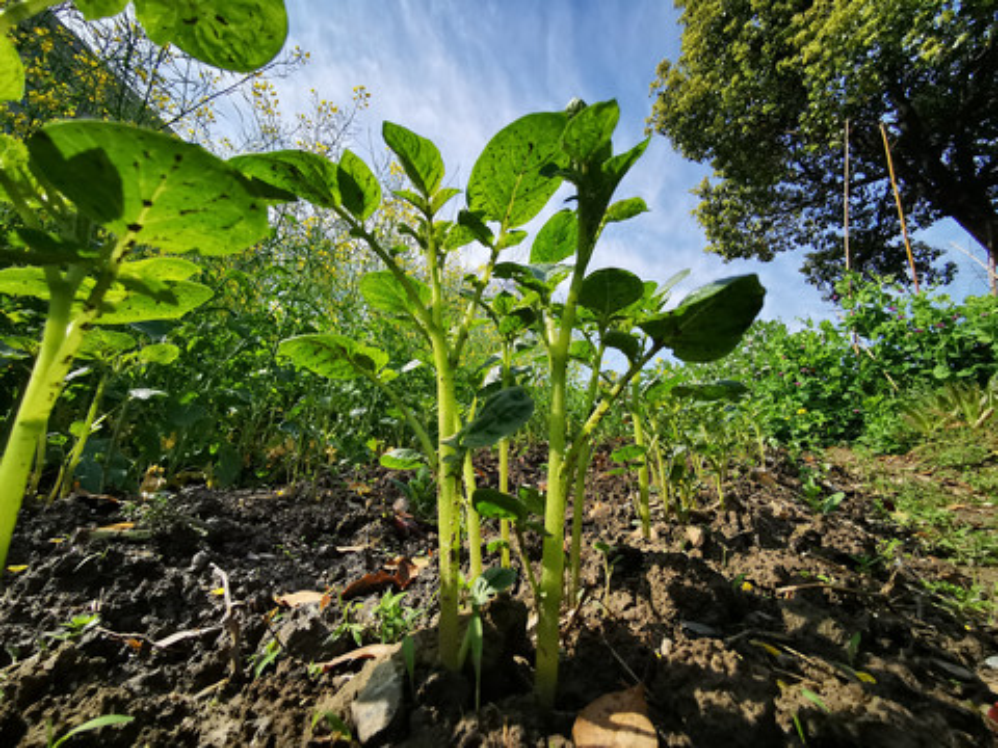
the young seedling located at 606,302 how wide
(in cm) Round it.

8 cm

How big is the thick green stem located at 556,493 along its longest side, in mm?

151 mm

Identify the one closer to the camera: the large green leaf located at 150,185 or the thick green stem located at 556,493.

The large green leaf

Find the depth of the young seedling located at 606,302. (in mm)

185 mm

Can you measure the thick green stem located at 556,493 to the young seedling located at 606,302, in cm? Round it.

7 cm

